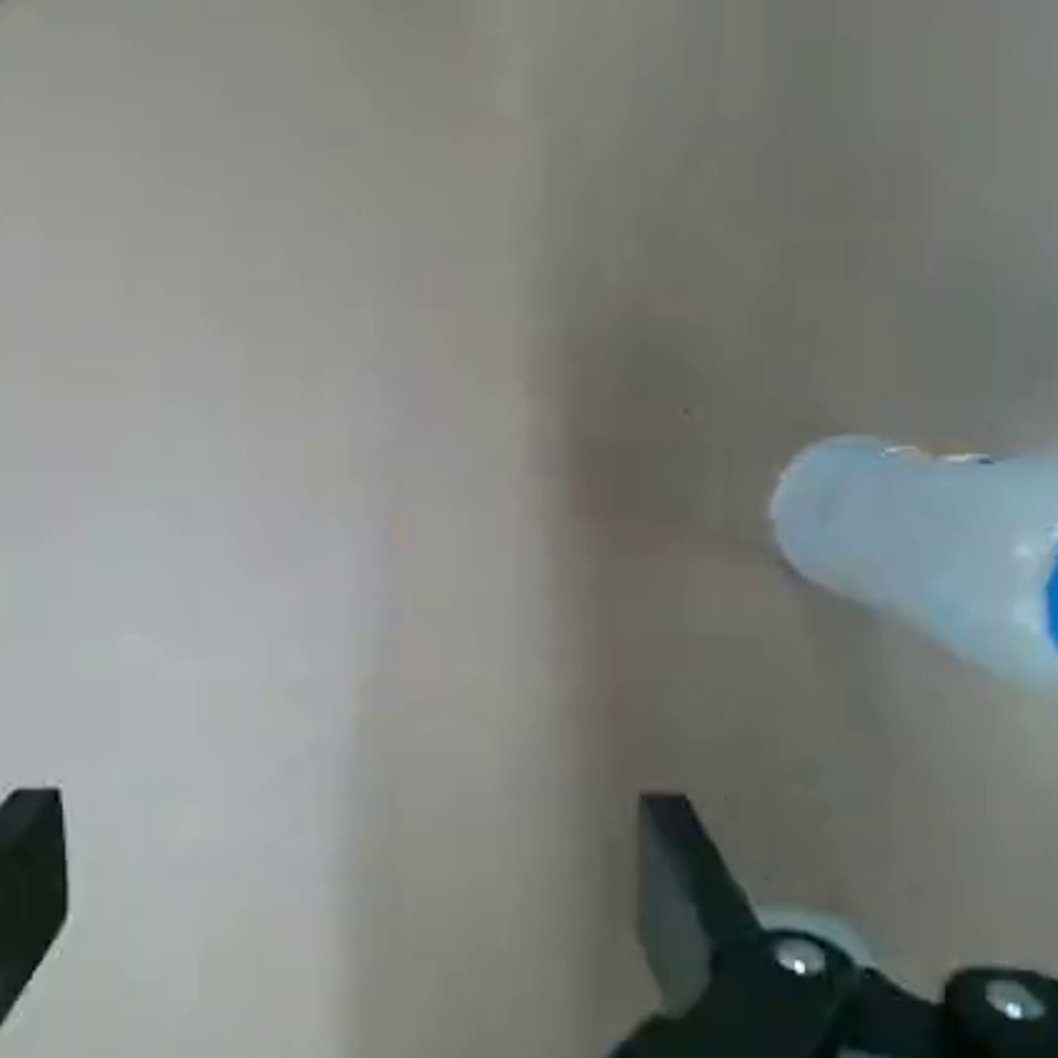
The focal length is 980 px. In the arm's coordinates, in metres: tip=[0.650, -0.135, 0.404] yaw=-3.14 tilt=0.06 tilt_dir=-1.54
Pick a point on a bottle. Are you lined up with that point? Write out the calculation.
Bottle: pixel (1051, 567)
Going straight down, the gripper lands at: (406, 531)
Offset right in the image ~ 0.219 m
Offset up in the image ~ 0.013 m (measured parallel to the ground, though from here the point appears below the landing spot)
Image right, in the arm's axes = (cos(yaw), sin(yaw)) = (cos(-3.14), sin(-3.14)) = (-1.000, -0.002)
Image up, in the arm's axes = (-sin(yaw), cos(yaw)) = (0.002, -1.000)
Move = offset right * image right + offset up * image up = 0.219 * (-1.000, -0.002) + 0.013 * (0.002, -1.000) = (-0.219, -0.013) m
Goal = tip + move = (0.650, -0.135) + (-0.219, -0.013) = (0.431, -0.148) m
Length of the move = sqrt((-0.219)**2 + (-0.013)**2) = 0.219 m
Lined up (within 0.02 m)? 0.219 >= 0.02, so no
